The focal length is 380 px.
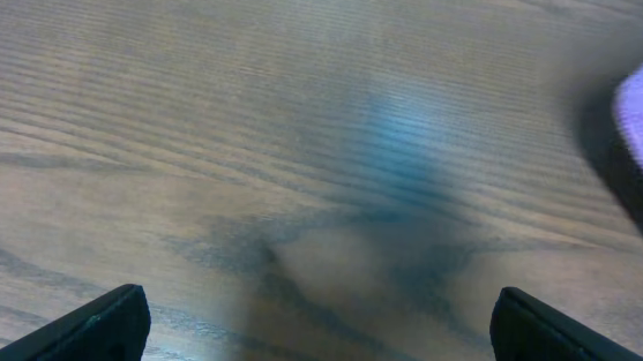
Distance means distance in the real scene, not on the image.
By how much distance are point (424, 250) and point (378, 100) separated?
97 mm

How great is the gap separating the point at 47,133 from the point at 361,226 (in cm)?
19.1

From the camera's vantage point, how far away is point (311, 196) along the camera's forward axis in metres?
0.209

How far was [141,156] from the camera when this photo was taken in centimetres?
21.3

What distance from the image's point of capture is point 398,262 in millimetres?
197

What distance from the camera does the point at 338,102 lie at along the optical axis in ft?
0.773

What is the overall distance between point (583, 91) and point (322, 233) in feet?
0.664

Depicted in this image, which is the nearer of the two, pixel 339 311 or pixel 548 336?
pixel 548 336

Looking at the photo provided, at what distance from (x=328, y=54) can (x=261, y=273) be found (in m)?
0.149

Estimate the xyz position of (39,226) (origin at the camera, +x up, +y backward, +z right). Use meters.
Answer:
(-0.024, -0.194, -0.148)

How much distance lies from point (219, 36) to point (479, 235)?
20.7 cm

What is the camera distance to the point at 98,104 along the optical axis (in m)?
0.225

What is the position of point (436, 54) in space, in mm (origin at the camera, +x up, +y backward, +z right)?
(86, -256, 79)

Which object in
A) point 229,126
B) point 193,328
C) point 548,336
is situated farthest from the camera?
point 229,126

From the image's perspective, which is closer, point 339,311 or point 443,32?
point 339,311

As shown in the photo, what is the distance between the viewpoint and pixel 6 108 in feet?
0.724

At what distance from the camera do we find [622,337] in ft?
0.616

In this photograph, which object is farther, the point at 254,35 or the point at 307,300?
the point at 254,35

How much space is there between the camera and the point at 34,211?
197mm

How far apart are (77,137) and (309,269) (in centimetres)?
15.6

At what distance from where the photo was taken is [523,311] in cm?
8.3

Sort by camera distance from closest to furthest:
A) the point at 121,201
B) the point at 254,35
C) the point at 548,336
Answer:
the point at 548,336
the point at 121,201
the point at 254,35

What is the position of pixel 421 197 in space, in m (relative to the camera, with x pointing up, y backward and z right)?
(-0.010, -0.213, 0.057)
